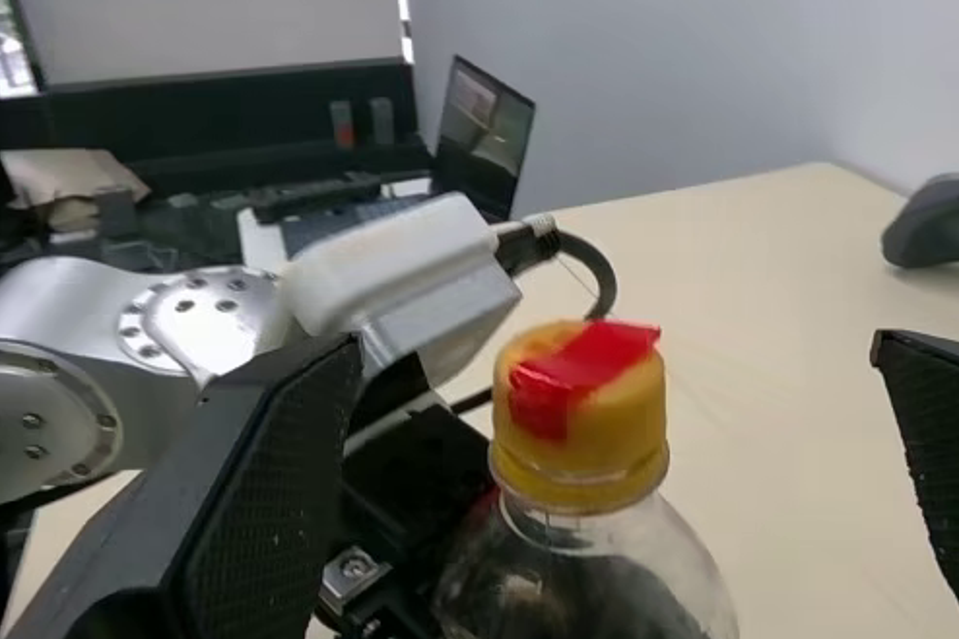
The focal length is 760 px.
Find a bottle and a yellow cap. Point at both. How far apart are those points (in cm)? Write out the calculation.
Bottle: pixel (579, 595), depth ~ 13.3 cm
Yellow cap: pixel (579, 447), depth ~ 12.0 cm
Offset across the image ~ 2.9 cm
Depth offset = 13.3 - 12.0 = 1.3 cm
Distance = sqrt(offset across the image**2 + depth offset**2) = sqrt(2.9**2 + 1.3**2) = 3.2 cm
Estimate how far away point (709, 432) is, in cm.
45.9
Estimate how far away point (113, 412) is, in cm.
21.2
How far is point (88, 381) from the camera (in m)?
0.21
